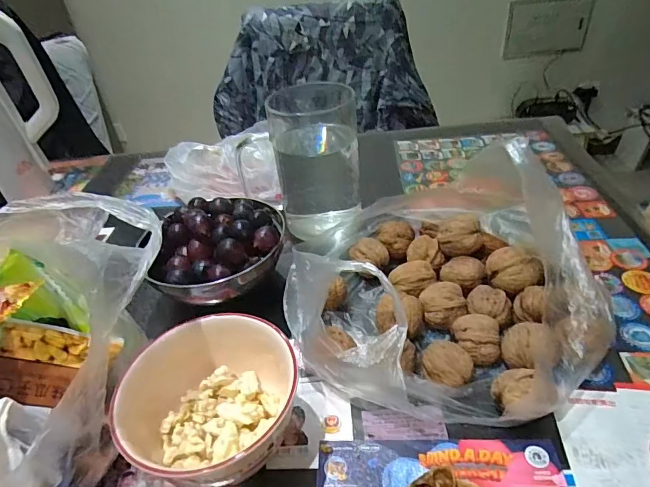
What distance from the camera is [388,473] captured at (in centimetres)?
27.9

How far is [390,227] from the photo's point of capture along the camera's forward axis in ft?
1.43

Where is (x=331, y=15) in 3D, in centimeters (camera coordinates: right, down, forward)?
(1.6, -57.1, 108.2)

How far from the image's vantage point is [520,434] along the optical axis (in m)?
0.29

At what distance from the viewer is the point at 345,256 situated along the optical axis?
42.3 centimetres

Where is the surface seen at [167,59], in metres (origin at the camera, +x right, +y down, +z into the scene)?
(-0.686, -0.797, 1.864)

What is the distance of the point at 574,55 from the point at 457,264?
6.446 ft

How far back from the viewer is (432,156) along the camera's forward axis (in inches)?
24.50

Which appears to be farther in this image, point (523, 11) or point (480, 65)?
point (480, 65)

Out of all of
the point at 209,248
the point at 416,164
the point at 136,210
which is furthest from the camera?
the point at 416,164

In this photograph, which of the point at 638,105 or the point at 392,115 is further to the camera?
the point at 638,105

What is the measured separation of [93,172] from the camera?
26.11 inches

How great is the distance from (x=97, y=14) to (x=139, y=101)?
35.2cm

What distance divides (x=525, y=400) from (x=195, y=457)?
0.22 metres

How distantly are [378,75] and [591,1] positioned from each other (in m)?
1.24

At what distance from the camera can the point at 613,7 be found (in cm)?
182.6

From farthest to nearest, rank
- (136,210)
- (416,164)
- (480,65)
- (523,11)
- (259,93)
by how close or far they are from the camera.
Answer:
1. (480,65)
2. (523,11)
3. (259,93)
4. (416,164)
5. (136,210)

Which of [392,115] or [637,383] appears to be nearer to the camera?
[637,383]

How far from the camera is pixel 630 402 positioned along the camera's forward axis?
30.3 cm

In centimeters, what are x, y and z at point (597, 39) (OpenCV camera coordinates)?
(119.6, -89.7, 190.9)

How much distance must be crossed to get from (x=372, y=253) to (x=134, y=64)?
1816 mm

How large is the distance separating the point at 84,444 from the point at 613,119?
7.925 ft

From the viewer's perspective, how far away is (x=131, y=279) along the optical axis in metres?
0.26
